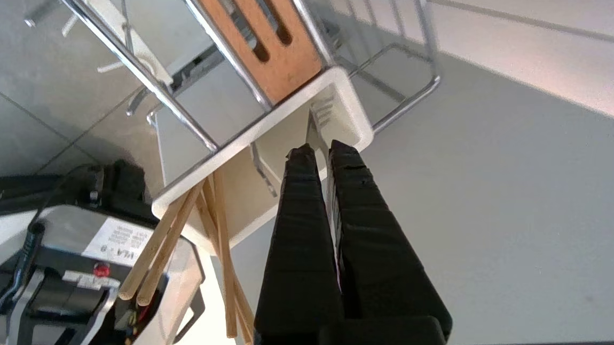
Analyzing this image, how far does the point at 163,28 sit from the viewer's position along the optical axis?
54.7 cm

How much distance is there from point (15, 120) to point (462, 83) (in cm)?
80.2

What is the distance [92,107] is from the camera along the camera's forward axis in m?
0.708

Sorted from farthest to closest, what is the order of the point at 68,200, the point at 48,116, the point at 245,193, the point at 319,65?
the point at 48,116, the point at 68,200, the point at 245,193, the point at 319,65

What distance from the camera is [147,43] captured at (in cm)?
55.5

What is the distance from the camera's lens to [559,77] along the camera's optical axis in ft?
1.119

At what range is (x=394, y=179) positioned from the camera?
0.268 metres

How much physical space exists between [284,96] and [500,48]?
28.5 cm

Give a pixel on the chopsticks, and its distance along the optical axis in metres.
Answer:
(166,243), 0.213 metres

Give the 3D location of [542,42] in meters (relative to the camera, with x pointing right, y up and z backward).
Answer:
(0.218, 0.121, -0.328)

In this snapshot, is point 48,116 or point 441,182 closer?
point 441,182

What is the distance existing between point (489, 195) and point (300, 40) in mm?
156

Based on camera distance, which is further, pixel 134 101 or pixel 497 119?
pixel 134 101

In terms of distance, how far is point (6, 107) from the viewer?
2.123ft

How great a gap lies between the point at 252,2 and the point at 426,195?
172mm

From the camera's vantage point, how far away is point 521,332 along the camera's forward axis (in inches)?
6.91

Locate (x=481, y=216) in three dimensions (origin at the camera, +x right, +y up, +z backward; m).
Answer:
(0.109, -0.028, -0.222)

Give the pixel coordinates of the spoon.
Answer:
(262, 170)

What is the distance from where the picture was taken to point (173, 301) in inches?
29.36
